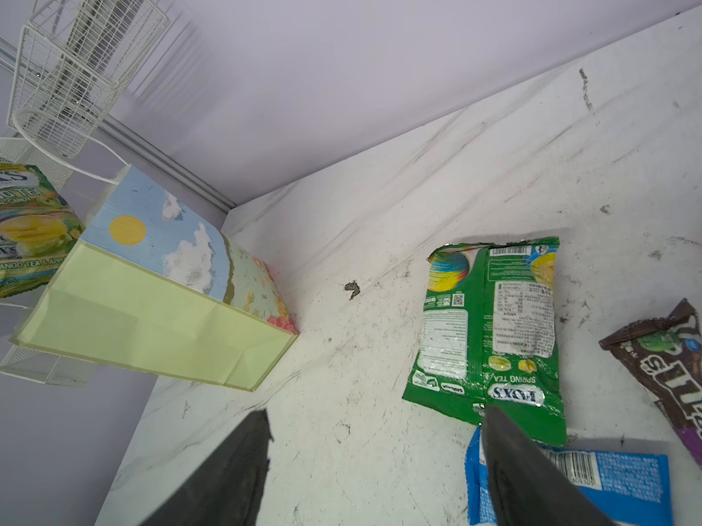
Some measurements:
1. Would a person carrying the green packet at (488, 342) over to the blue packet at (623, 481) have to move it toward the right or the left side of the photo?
Right.
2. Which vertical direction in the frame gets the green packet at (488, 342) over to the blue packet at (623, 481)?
Down.
